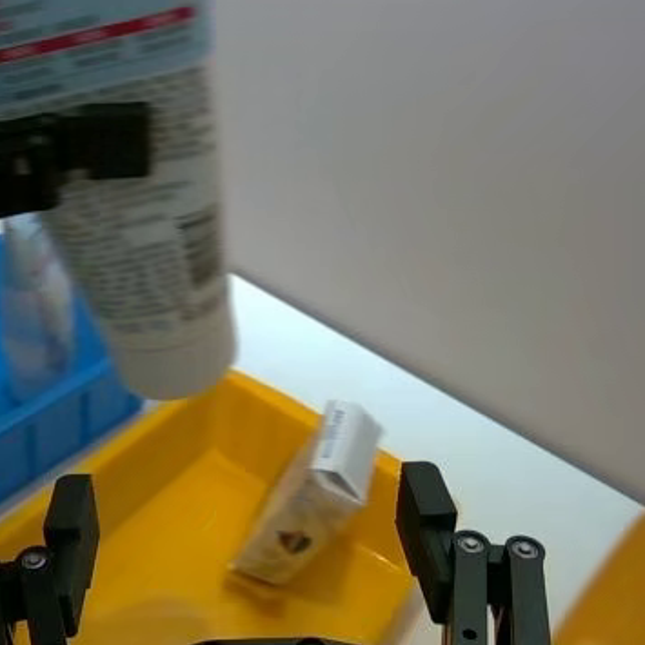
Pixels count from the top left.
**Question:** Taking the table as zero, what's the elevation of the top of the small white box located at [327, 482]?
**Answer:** 4.4 inches

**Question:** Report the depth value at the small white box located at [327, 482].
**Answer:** 14.3 inches

